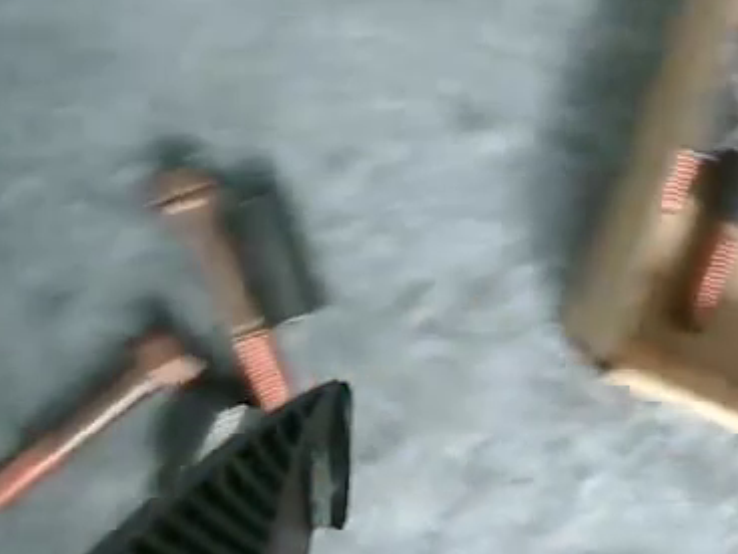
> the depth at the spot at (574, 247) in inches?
Approx. 10.1 inches
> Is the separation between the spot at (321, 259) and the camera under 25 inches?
Yes
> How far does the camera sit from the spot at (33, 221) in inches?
Approx. 10.1 inches
